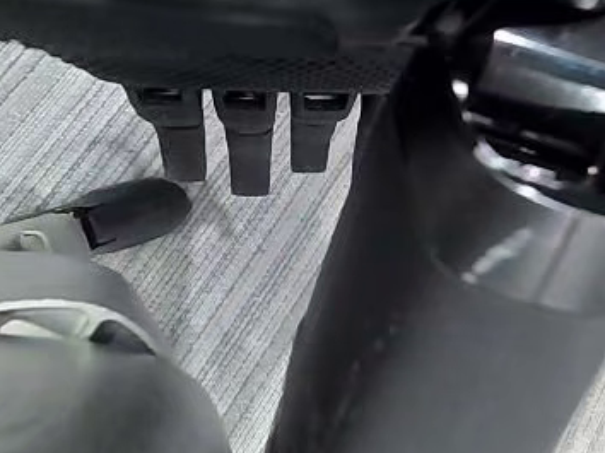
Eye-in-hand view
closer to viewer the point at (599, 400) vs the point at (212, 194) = point at (212, 194)
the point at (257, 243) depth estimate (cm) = 64.5
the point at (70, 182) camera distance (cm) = 56.4
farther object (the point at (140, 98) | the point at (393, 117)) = point at (140, 98)
